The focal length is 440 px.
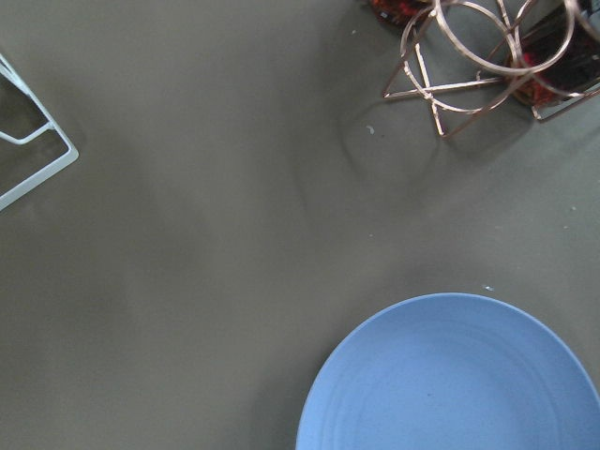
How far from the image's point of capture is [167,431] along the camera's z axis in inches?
12.02

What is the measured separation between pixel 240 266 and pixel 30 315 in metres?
0.151

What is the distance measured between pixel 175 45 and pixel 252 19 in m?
0.066

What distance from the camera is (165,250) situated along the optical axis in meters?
0.323

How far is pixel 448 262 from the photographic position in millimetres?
346

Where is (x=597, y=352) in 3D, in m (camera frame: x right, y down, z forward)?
(0.241, 0.102, 0.351)

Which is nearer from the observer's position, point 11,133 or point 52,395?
point 52,395

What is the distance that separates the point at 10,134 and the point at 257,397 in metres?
0.267

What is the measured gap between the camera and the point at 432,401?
1.074 ft

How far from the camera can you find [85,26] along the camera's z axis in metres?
0.342

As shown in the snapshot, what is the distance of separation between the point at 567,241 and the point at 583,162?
71 mm

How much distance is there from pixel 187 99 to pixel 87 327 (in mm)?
185

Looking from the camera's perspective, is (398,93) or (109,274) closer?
(109,274)

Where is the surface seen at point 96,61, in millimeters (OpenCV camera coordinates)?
(-159, -130, 339)

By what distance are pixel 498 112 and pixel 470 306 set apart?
0.169 m

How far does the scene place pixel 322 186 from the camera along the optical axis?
34.3 centimetres

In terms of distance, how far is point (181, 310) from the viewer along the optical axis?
31.8 cm

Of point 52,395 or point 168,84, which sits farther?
point 168,84

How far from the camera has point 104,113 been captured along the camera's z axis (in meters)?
0.334

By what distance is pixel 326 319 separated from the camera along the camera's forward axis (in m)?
0.330

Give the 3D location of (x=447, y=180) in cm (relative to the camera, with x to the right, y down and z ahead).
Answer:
(12.0, -3.8, 35.5)
